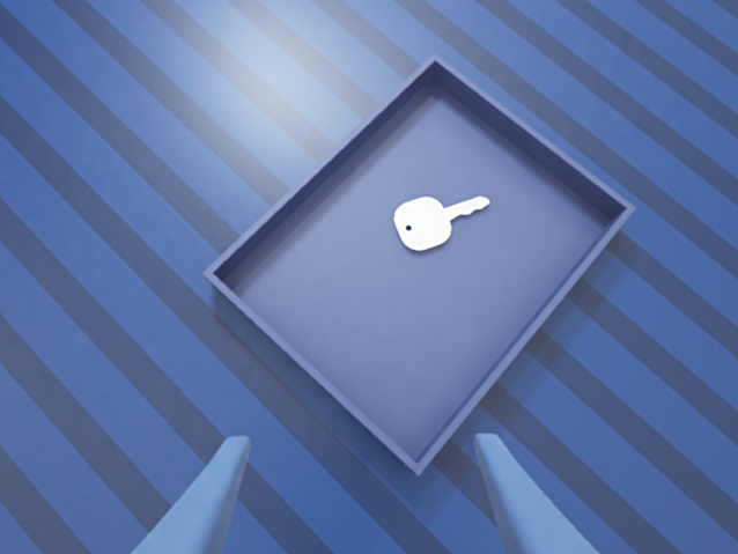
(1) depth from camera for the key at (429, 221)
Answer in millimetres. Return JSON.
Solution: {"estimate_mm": 260}
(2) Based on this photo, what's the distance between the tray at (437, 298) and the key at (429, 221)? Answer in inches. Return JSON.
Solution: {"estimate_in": 1.5}
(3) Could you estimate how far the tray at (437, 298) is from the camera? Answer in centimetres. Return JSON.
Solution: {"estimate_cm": 25.3}
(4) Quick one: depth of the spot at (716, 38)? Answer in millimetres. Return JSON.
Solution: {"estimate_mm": 307}
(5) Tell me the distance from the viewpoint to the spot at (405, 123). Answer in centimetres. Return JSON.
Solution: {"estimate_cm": 27.9}
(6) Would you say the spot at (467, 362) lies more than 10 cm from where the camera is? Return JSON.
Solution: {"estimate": true}
